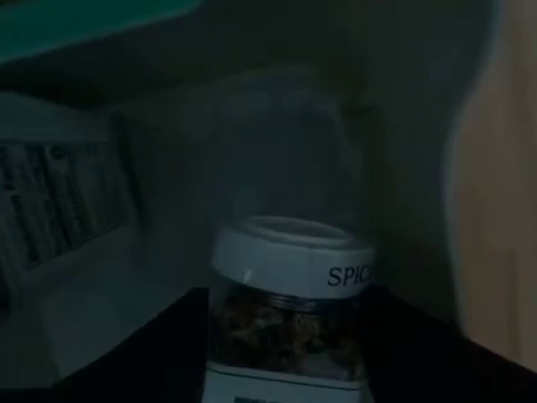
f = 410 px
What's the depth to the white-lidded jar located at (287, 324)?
8.9 centimetres
